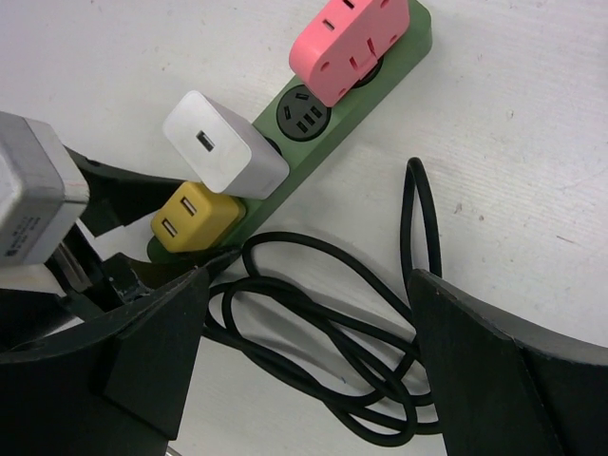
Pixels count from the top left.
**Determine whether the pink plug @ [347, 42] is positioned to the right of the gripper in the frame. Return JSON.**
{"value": true}

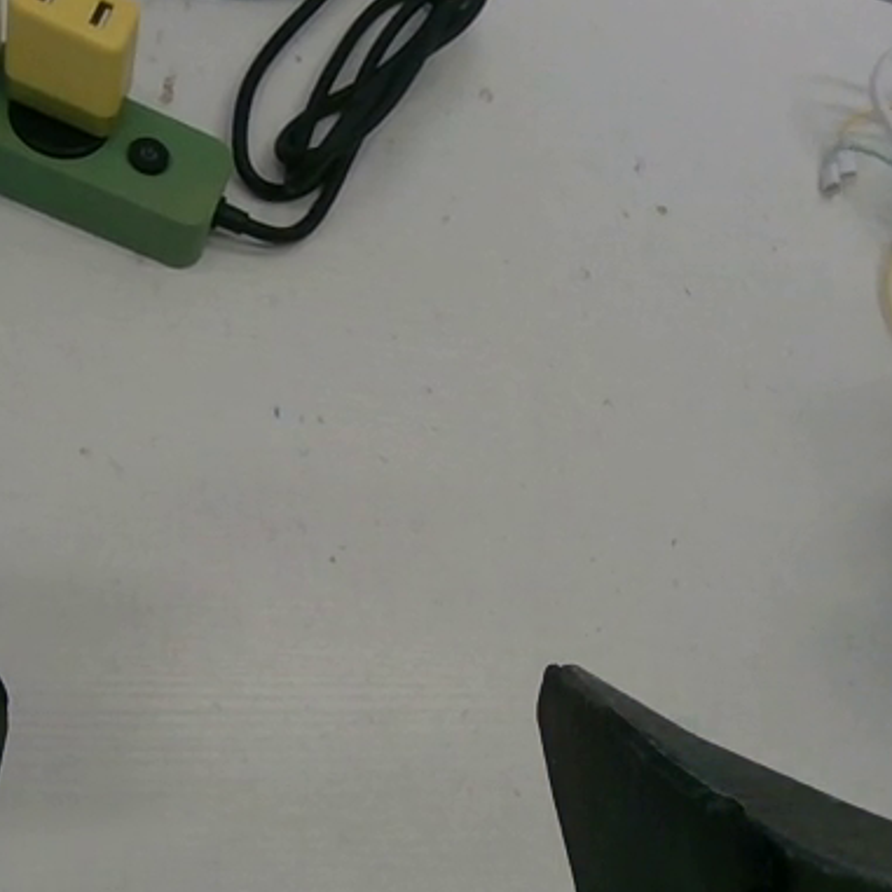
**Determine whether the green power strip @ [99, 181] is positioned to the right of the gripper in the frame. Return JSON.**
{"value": false}

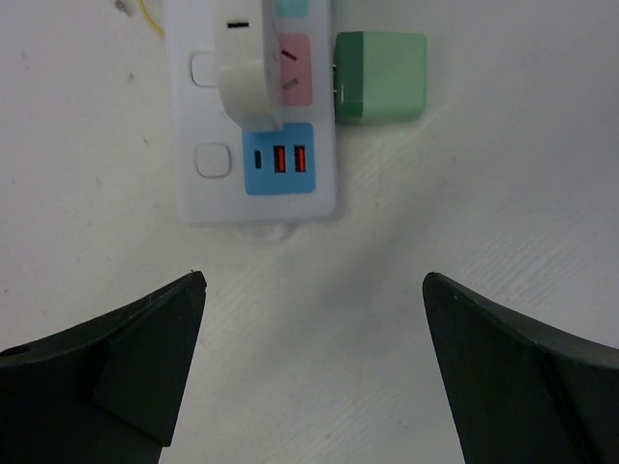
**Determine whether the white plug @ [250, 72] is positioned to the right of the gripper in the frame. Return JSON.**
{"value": false}

